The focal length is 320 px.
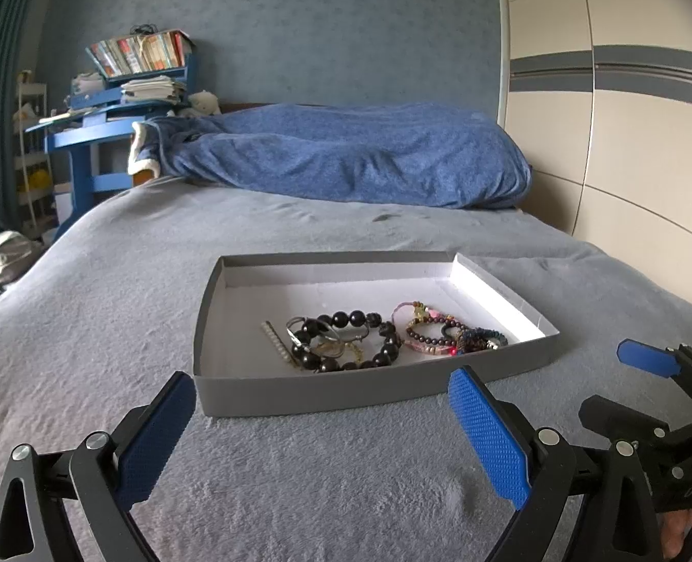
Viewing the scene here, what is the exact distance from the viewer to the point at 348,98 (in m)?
1.59

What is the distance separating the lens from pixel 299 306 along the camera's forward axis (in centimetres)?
30.7

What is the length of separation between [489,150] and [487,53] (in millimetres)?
1315

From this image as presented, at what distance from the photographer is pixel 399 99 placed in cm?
163.7

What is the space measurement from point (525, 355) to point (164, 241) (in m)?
0.51

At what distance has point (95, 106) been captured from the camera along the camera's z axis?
1.09 m

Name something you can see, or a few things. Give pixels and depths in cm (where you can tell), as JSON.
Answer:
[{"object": "shallow grey box lid", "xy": [302, 397], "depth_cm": 17.7}, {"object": "wardrobe", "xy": [631, 125]}, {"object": "black bead bracelet", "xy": [349, 340]}, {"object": "small pearl strip", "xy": [278, 343], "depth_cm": 24.5}, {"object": "bunched blue blanket", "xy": [349, 161], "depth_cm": 94.9}]

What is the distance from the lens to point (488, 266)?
48.3cm

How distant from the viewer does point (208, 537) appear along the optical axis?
10.0 centimetres

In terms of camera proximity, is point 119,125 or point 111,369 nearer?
point 111,369

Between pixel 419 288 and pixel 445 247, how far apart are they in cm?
21.4

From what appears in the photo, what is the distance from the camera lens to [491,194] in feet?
3.08

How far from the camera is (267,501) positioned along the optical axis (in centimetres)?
12.7

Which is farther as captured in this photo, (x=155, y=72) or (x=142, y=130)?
(x=155, y=72)

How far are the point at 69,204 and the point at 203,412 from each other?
1.92 meters

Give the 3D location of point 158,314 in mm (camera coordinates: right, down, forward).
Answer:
(-180, 32, 265)

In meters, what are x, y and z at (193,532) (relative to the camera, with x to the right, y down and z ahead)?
(-0.070, 0.120, 0.101)

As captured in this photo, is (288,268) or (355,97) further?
(355,97)
